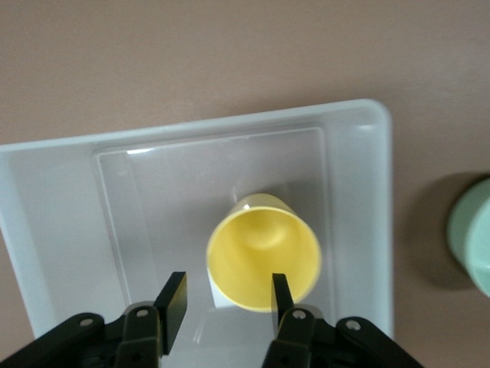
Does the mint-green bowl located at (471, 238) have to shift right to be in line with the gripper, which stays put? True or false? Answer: false
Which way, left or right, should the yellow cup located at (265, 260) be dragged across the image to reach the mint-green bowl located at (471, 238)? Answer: right
